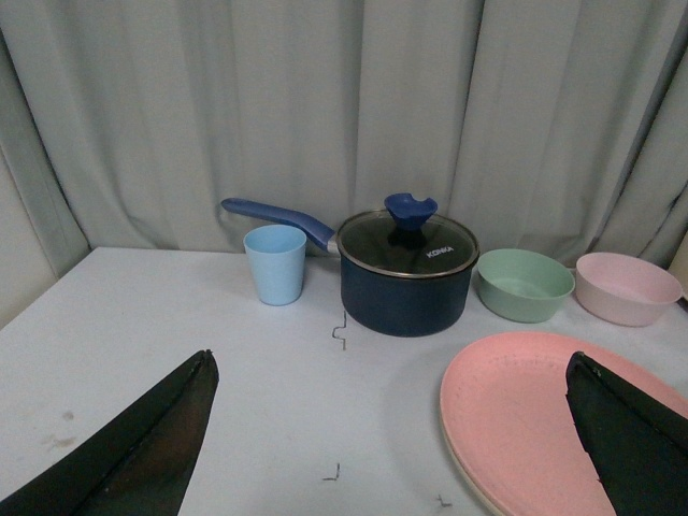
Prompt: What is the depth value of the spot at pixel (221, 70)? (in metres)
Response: 0.504

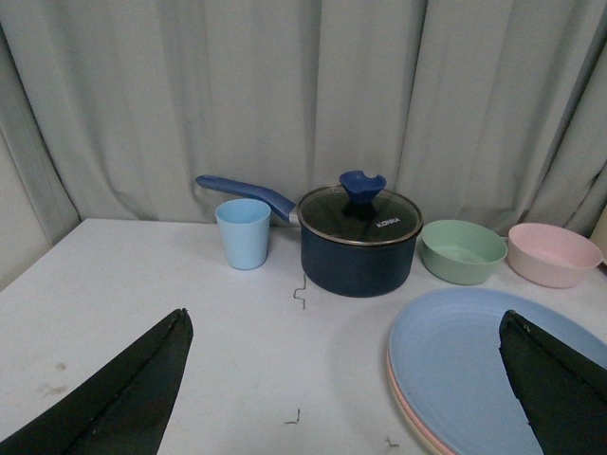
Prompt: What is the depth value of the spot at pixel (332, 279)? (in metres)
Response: 0.498

